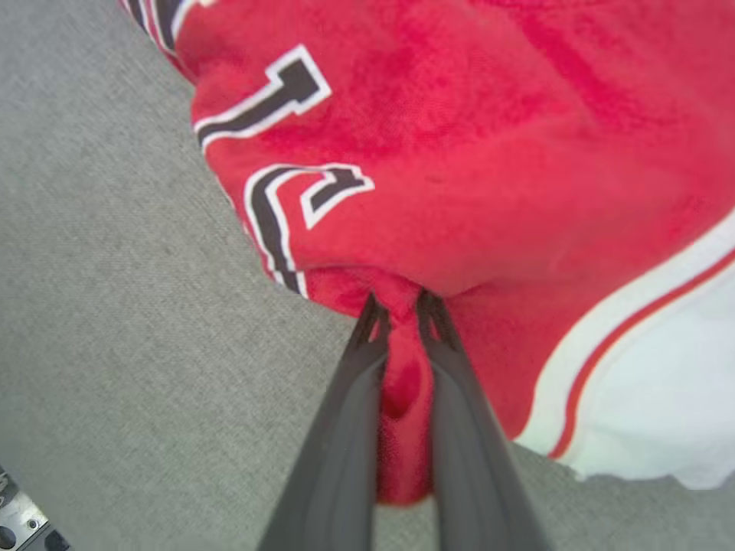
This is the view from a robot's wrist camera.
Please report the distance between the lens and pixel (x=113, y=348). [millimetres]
about 153 mm

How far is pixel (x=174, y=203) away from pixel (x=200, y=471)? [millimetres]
about 105 mm

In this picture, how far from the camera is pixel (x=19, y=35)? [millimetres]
about 153 mm

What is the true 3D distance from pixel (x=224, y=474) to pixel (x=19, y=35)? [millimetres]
about 195 mm

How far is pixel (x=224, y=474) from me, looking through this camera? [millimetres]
about 150 mm

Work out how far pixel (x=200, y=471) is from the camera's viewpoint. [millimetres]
about 152 mm

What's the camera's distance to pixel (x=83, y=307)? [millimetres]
about 154 mm

